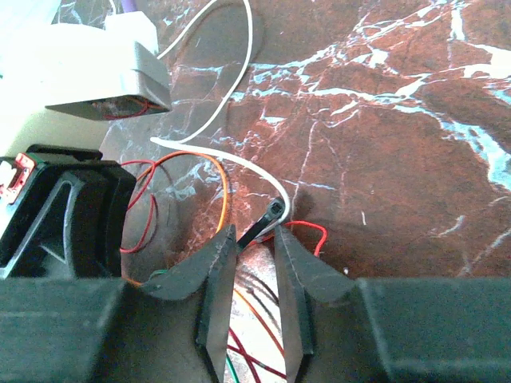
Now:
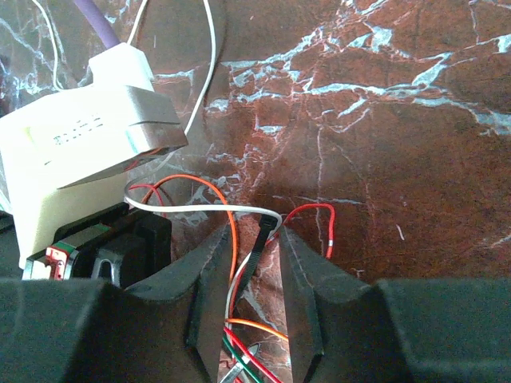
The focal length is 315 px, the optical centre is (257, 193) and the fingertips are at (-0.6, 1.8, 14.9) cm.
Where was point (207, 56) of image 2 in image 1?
[238, 57]
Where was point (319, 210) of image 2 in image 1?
[297, 192]
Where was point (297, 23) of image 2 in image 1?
[316, 40]
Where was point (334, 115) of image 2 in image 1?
[328, 113]
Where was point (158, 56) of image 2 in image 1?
[197, 53]
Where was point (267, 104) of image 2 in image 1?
[276, 100]
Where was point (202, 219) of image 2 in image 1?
[190, 193]
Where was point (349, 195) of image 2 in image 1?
[326, 181]
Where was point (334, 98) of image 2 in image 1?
[332, 99]
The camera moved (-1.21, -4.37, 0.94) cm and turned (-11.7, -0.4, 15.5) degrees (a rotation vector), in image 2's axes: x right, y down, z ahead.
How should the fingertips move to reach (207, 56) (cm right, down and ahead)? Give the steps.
In image 1: (238, 57)
Lens distortion: small
Corrected for the turn = (238, 57) rotated by (11.7, 0.4, -15.5) degrees = (189, -15)
Disparity in y = -15 - 56 = -71 px
Pixels from centre = -15 - 193 = -208 px
Depth = (focal length × move down - pixels from centre × move ahead) / disparity = (315 × (-4.37) - (-208) × 0.94) / (-71) = (-1376.55 - (-195.52)) / (-71) = -1181.03 / (-71) = 16.6 cm
Right of the camera = (x - centre x) × depth / focal length = (207 - 257) × 16.6 / 315 = -2.6 cm
Down from the camera = (y - centre y) × depth / focal length = (56 - 193) × 16.6 / 315 = -7.2 cm
Offset = (right, down, depth) - fingertips = (-2.6, -7.2, 16.6) - (-0.6, 1.8, 14.9) = (-2.0, -9.0, 1.7) cm
Between the fingers? no
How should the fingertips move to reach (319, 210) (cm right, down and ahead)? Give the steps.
In image 1: (297, 192)
Lens distortion: small
Corrected for the turn = (297, 192) rotated by (11.7, 0.4, -15.5) degrees = (290, 116)
Disparity in y = 116 - 210 = -94 px
Pixels from centre = 116 - 193 = -77 px
Depth = (focal length × move down - pixels from centre × move ahead) / disparity = (315 × (-4.37) - (-77) × 0.94) / (-94) = (-1376.55 - (-72.38)) / (-94) = -1304.17 / (-94) = 13.9 cm
Right of the camera = (x - centre x) × depth / focal length = (319 - 257) × 13.9 / 315 = 2.7 cm
Down from the camera = (y - centre y) × depth / focal length = (210 - 193) × 13.9 / 315 = 0.8 cm
Offset = (right, down, depth) - fingertips = (2.7, 0.8, 13.9) - (-0.6, 1.8, 14.9) = (3.3, -1.0, -1.0) cm
Between the fingers? maybe
